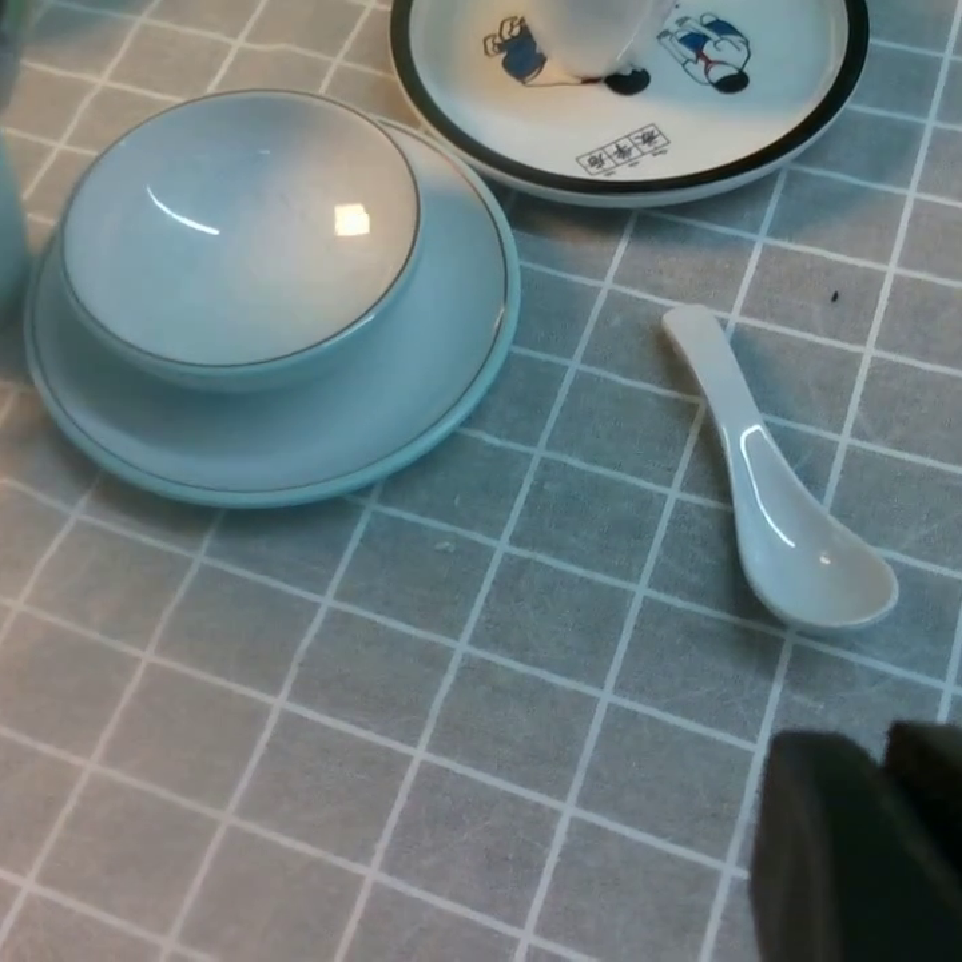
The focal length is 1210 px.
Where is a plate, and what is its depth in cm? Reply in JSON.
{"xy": [751, 64], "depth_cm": 49.9}
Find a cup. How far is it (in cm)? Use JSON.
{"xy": [585, 55], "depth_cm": 48.5}
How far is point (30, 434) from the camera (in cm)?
44.3
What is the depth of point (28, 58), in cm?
53.7
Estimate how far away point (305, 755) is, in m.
0.379
